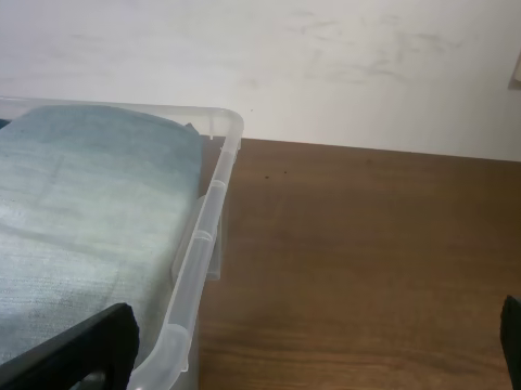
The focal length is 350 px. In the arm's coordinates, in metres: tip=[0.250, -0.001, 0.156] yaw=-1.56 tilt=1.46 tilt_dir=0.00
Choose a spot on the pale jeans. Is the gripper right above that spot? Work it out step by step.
Pale jeans: at (63, 217)
Going straight down, the gripper lands: below the picture
Error right in the picture ≈ -0.135 m
Error up in the picture ≈ 0.101 m
Picture right, in the arm's axes = (cos(yaw), sin(yaw)) = (cos(-1.56), sin(-1.56)) = (0.011, -1.000)
Picture up, in the arm's axes = (-sin(yaw), cos(yaw)) = (1.000, 0.011)
Move = error right × picture right + error up × picture up = -0.135 × (0.011, -1.000) + 0.101 × (1.000, 0.011) = (0.100, 0.136) m
Target = tip + move = (0.250, -0.001) + (0.100, 0.136) = (0.350, 0.135) m
Length of the move = √(0.100² + 0.136²) = 0.169 m
Lined up (within 0.02 m)? 0.169 ≥ 0.02, so no
